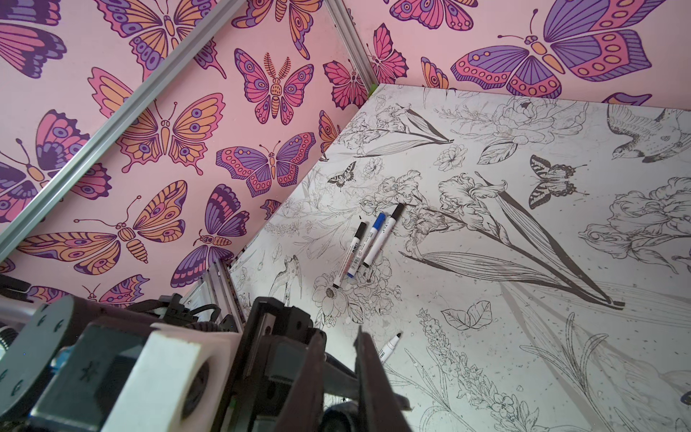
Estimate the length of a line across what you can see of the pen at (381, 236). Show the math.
True size ≈ 13.8 cm
Edge pixels: (364, 265), (402, 203)
Size in pixels = √((402 - 364)² + (265 - 203)²) = 73 px
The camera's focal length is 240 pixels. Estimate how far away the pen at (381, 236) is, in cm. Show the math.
Depth = focal length · true size / size in pixels = 240 · 13.8 / 73 = 45.4 cm
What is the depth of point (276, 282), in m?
0.578
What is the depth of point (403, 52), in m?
0.632
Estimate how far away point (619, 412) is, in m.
0.240
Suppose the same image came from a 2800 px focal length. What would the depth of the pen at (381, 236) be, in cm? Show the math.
Depth = focal length · true size / size in pixels = 2800 · 13.8 / 73 = 529.3 cm
